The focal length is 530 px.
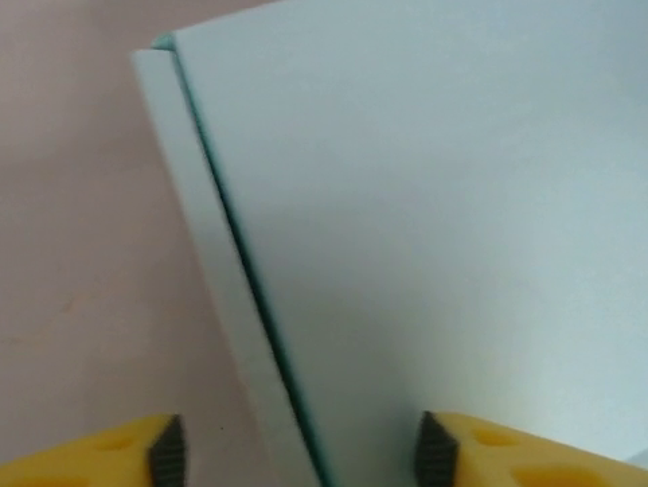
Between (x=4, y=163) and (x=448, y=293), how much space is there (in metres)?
0.102

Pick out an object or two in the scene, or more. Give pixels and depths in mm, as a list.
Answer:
- paper box [468,191]: 103 mm

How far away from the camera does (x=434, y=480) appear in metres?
0.085

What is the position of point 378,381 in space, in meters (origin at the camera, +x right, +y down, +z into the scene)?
(0.010, 0.025, 0.095)

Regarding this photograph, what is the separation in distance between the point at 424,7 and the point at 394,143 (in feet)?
0.092

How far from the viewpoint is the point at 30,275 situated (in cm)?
11.7

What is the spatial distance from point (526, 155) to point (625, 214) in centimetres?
2.7

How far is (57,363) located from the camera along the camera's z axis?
0.384 ft

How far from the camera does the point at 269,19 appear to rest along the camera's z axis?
3.72 inches

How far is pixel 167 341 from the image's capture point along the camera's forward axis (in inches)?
4.84

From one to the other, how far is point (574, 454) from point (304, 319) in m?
0.045

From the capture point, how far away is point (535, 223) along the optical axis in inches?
4.23

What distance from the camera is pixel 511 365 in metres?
0.104

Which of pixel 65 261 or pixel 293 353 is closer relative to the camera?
pixel 293 353

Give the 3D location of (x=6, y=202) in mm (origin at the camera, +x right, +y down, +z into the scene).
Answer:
(-73, -9, 117)

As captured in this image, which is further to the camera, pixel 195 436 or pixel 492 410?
pixel 195 436

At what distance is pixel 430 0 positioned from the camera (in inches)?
4.07
